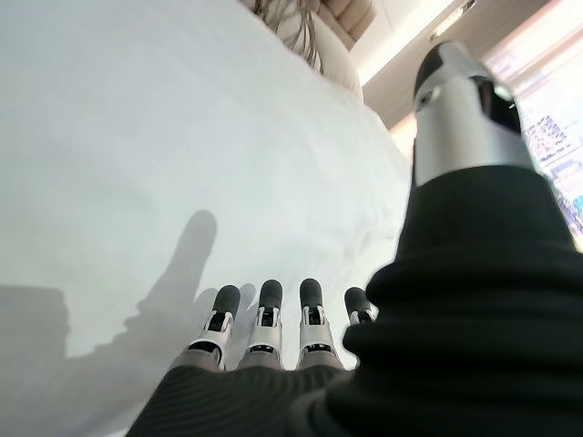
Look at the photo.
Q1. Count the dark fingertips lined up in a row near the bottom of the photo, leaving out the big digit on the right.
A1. Four

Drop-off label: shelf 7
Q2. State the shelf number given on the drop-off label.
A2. Shelf 7

Q3. how far away is point (134, 322) from the spot near (310, 27)
Report lengths in mm. Tell me briefly.
A3. Somewhere around 1097 mm.

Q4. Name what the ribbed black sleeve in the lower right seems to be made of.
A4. Rubber or a similar flexible material

Q5. When you look at this photo, can you tell me which of the two, the spot near (310, 27) or point (227, 280), is positioned farther away from the camera that took it? Tell me briefly.
A5. The spot near (310, 27), I'd say.

Q6. Find the depth of point (506, 41). Report lengths in mm. Tell me briefly.
A6. Close to 2045 mm.

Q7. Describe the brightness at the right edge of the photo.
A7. The right edge is very bright and looks washed out.

